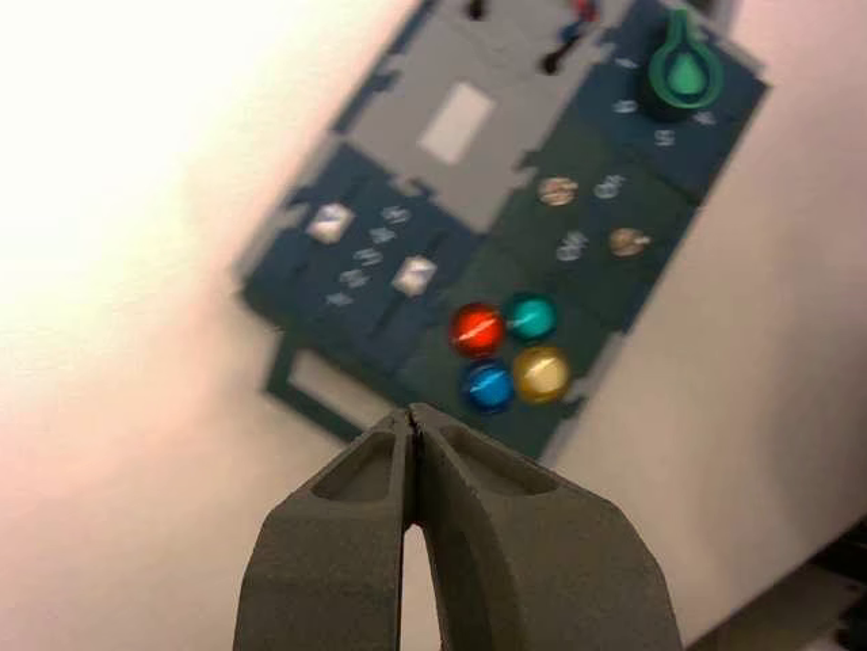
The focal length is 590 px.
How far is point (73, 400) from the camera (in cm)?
38.8
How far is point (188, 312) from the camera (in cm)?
40.1
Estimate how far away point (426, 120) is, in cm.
34.5
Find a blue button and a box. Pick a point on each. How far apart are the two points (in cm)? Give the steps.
Blue button: pixel (488, 387), depth ≈ 32.9 cm
Box: pixel (472, 125), depth ≈ 34.8 cm
Gap across the image ≈ 15.4 cm
Depth gap = 34.8 − 32.9 = 1.9 cm
Total distance = √(gap across the image² + depth gap²) = √(15.4² + 1.9²) = 15.5 cm
